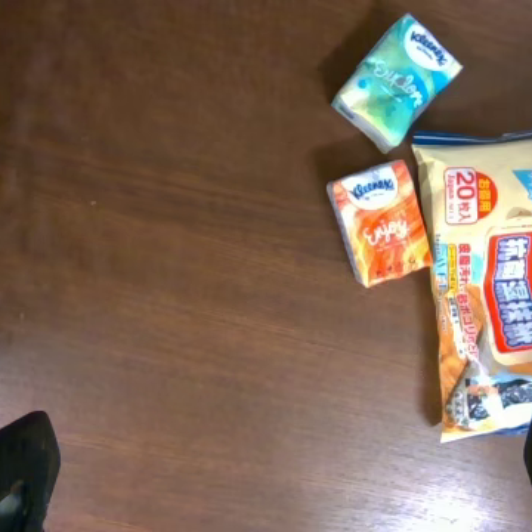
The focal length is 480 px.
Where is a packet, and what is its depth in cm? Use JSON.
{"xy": [407, 68], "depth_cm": 30.8}
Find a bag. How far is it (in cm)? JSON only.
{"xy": [512, 186], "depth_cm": 31.9}
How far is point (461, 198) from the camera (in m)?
0.318
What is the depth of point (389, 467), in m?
0.362
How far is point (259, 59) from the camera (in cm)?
32.8
